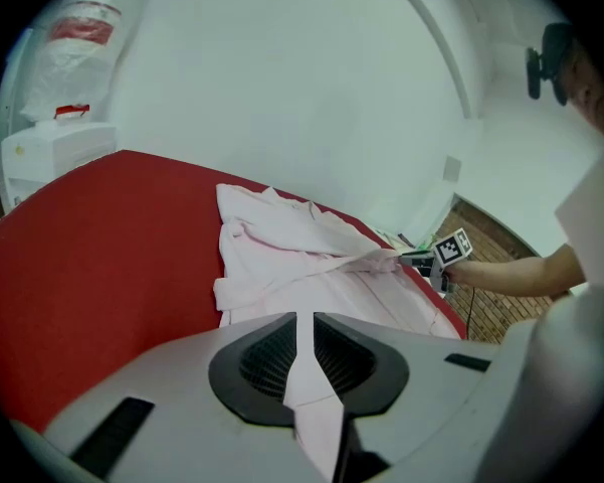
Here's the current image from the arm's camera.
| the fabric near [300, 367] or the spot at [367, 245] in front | fabric near [300, 367] |
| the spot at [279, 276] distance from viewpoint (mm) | 191 |
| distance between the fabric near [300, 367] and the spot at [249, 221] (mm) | 219 |
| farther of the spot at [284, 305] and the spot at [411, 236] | spot at [411, 236] |
